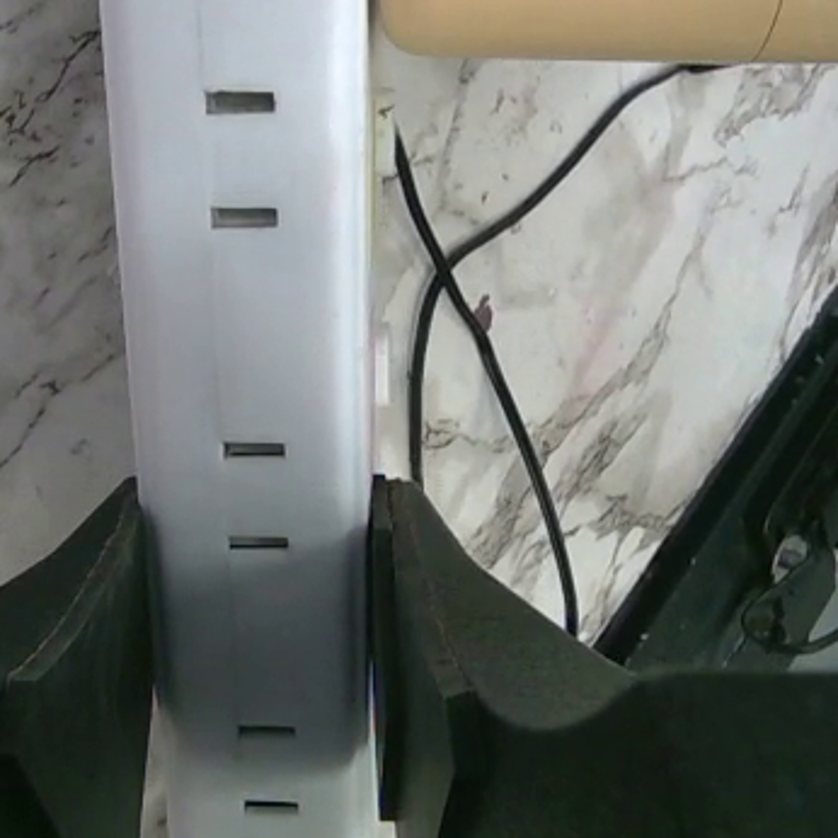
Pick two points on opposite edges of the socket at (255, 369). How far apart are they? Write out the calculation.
Real span ≈ 3.0 cm
Edges: (128, 372), (368, 367)
Span in pixels = √((368 − 128)² + (372 − 367)²) = 240 px
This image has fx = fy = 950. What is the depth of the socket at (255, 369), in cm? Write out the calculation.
Depth = focal length × real span ÷ span in pixels = 950 × 3.0 ÷ 240 = 11.9 cm
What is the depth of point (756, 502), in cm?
37.8
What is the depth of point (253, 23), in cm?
10.6
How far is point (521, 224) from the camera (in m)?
0.25
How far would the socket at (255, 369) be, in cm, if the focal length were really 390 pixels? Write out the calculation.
Depth = focal length × real span ÷ span in pixels = 390 × 3.0 ÷ 240 = 4.9 cm
